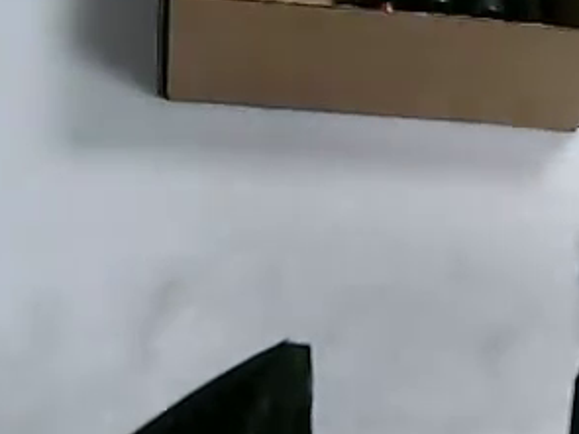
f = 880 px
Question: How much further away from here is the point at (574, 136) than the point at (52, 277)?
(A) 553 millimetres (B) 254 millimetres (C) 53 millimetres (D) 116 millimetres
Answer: C

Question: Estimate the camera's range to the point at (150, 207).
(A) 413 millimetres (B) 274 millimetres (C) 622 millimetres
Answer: B

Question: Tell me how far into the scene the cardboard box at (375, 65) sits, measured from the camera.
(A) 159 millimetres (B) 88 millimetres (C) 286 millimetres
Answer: C

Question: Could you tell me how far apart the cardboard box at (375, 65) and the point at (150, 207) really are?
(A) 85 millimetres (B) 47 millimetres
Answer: A

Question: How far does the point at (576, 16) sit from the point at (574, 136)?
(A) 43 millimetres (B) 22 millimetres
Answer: A

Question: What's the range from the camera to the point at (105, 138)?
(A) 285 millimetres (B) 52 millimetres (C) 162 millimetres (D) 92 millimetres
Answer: A

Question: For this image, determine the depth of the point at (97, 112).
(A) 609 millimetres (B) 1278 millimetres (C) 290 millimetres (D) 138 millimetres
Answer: C

